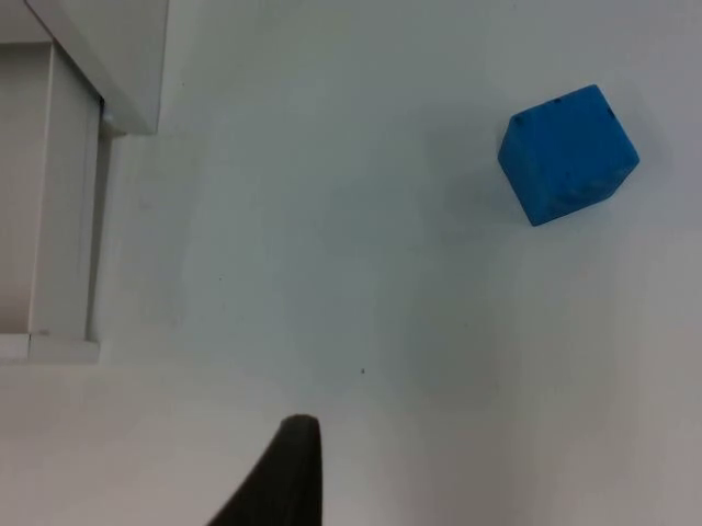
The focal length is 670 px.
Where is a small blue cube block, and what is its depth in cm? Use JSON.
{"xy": [568, 153], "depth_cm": 34.7}
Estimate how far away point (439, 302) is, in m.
0.381
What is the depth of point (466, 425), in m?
0.360
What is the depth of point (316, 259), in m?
0.394
